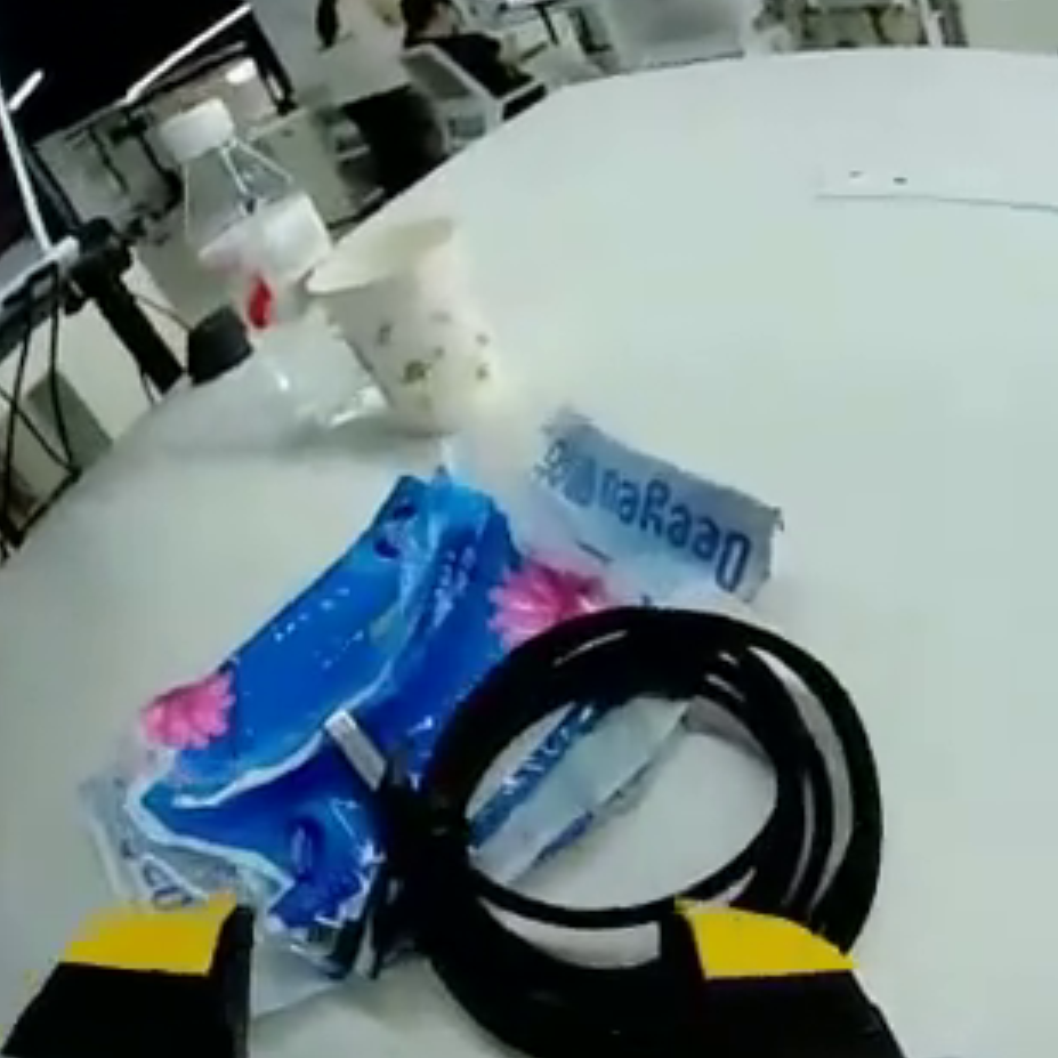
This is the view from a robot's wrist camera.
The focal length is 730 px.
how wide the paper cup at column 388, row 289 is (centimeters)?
5.3
